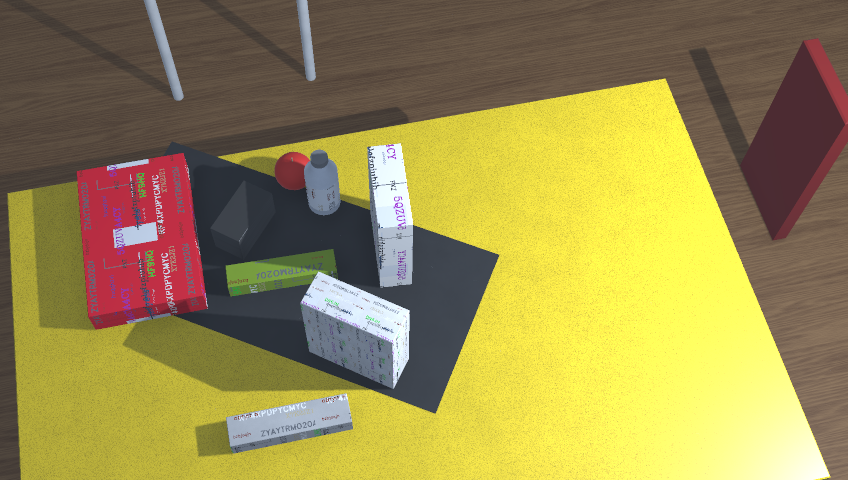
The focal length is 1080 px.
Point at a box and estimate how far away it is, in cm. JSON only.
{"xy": [279, 272], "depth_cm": 183.6}
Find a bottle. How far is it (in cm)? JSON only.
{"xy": [322, 183], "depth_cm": 184.3}
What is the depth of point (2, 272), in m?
2.78
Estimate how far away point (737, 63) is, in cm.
316.0
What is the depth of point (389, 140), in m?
2.02
